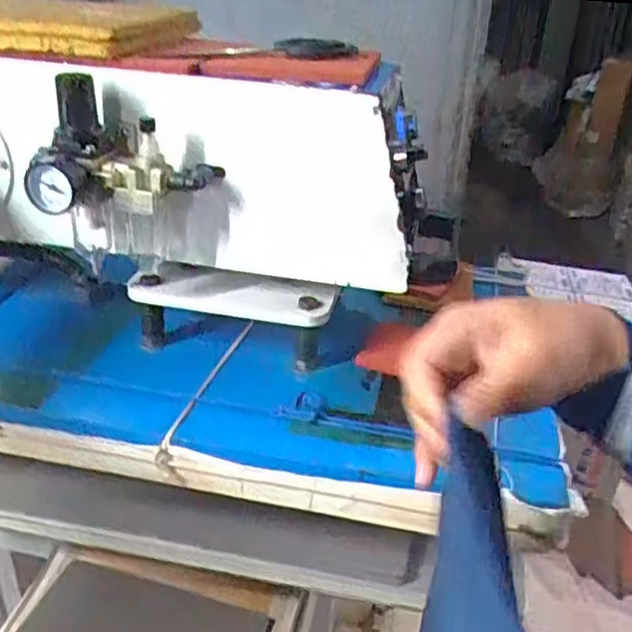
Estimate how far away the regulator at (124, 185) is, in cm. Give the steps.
Opposite edges: (58, 74), (211, 184)
Real size ≈ 14.6 cm
Size in pixels = √((211 − 58)² + (184 − 74)²) = 188 px
Focal length ≈ 680 px
Depth = focal length × real size / size in pixels = 680 × 14.6 / 188 = 52.8 cm
